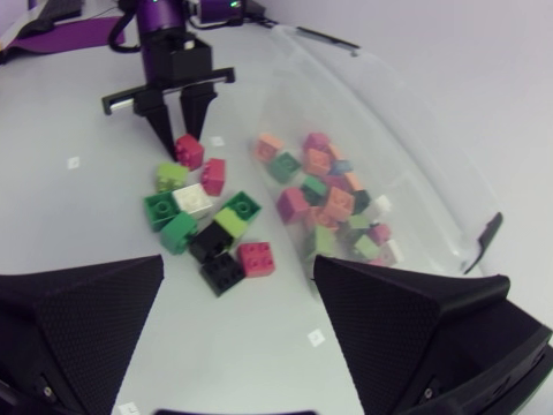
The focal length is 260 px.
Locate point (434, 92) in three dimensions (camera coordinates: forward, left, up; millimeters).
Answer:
(487, -379, 255)

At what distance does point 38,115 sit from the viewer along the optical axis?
0.835 feet

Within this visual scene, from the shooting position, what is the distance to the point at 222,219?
0.253 meters

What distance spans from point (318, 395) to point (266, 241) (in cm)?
18.3

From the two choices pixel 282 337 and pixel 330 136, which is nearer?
pixel 330 136

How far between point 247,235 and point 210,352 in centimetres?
13.3

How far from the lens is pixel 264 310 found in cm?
24.9

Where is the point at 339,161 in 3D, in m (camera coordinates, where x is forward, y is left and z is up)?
(0.211, -0.052, 0.037)

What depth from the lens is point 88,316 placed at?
4.8 cm

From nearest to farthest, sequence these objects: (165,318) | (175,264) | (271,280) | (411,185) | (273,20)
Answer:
(411,185) < (165,318) < (175,264) < (271,280) < (273,20)

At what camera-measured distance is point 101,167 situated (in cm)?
26.1

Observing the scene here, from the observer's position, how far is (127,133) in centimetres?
30.2

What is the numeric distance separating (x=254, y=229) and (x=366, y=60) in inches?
11.15

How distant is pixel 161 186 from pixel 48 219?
5.37 inches

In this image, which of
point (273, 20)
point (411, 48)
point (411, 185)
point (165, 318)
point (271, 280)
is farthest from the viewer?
point (273, 20)

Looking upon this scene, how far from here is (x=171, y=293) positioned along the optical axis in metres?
0.222

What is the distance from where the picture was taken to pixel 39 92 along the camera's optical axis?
275mm

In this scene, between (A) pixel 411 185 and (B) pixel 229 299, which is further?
(B) pixel 229 299

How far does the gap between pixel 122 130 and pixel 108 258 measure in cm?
18.7

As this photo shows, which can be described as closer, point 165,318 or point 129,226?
point 165,318

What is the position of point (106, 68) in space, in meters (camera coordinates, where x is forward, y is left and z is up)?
(0.366, 0.313, 0.262)

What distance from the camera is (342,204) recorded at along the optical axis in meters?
0.218

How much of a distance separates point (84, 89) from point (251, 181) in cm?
32.6
